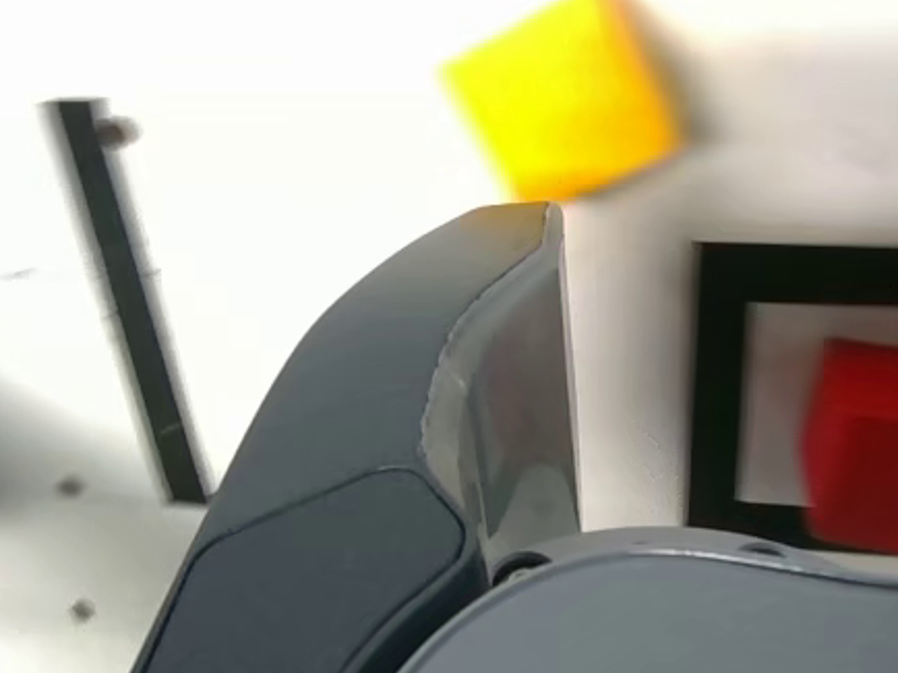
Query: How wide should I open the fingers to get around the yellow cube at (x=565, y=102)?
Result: The width across the yellow cube at (x=565, y=102) works out to 3.9 centimeters.
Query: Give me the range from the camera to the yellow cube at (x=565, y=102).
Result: The z-distance from the camera to the yellow cube at (x=565, y=102) is 17.2 centimeters.
